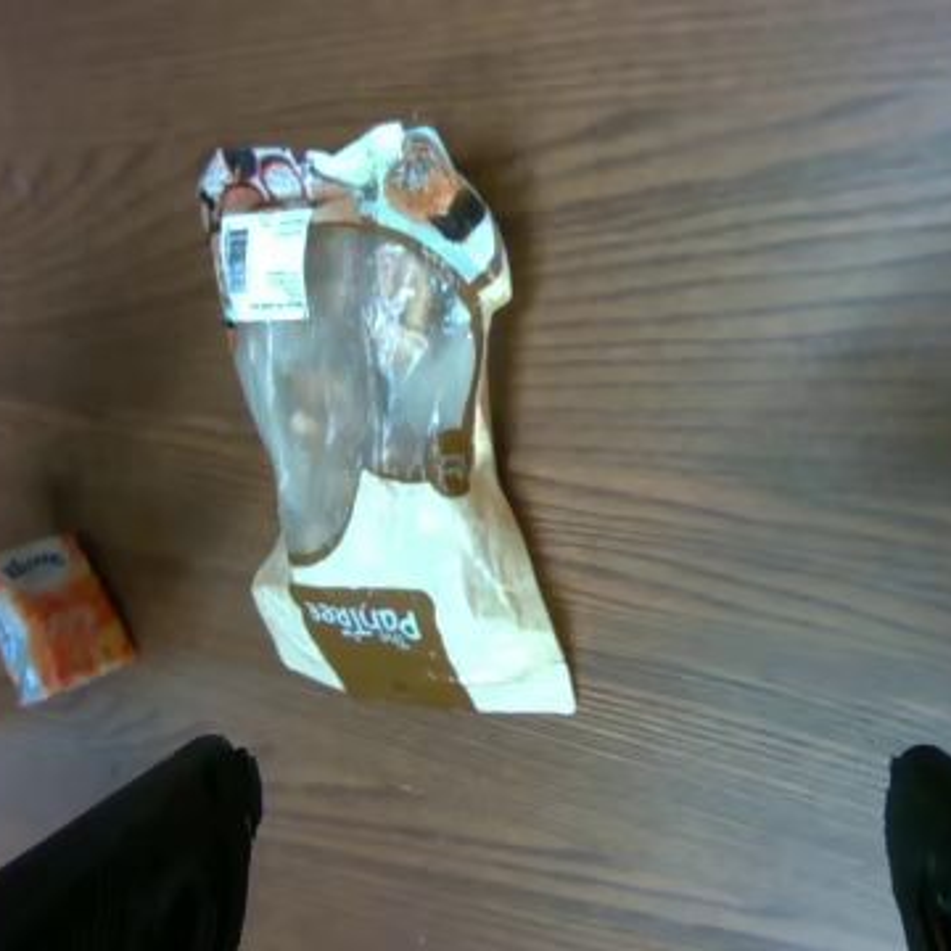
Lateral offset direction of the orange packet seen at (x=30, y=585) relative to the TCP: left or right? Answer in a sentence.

Relative to the gripper, the orange packet seen at (x=30, y=585) is on the left.

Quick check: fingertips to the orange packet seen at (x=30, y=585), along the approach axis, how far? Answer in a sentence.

Looking down the gripper's axis, the fingertips are behind the orange packet seen at (x=30, y=585) by 28.2 cm.

